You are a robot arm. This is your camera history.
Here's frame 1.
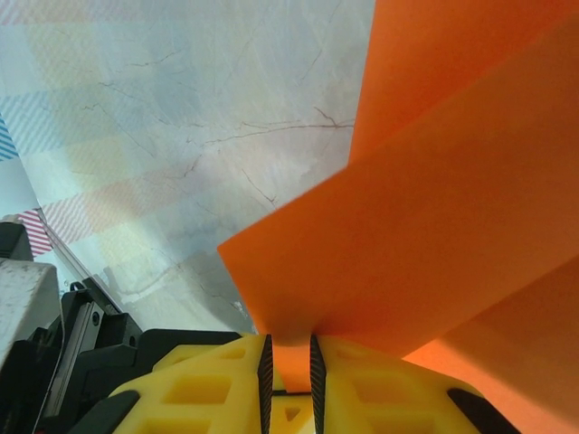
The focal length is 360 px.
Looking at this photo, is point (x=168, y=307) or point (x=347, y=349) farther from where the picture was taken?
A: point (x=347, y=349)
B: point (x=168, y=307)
B
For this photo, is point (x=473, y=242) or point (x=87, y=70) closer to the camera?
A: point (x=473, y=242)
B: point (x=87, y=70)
A
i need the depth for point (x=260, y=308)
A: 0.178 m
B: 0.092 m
B
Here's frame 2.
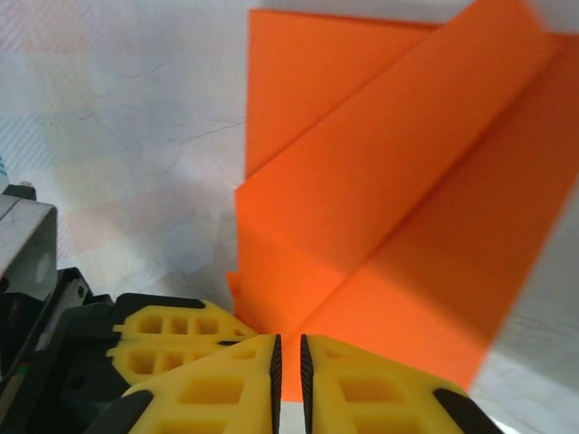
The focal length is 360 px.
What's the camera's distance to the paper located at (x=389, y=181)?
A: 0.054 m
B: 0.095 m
B
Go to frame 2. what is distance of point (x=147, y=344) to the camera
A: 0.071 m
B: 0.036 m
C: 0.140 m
C
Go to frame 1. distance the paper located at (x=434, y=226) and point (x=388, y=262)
0.012 m.
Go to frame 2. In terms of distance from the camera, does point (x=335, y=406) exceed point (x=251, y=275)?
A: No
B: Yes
A
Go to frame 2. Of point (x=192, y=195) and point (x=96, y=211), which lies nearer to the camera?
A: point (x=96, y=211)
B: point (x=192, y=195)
B
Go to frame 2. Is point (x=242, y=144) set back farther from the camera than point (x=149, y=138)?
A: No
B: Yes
A
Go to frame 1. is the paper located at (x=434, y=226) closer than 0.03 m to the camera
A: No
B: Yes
A
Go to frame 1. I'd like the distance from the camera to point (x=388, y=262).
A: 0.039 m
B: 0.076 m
B
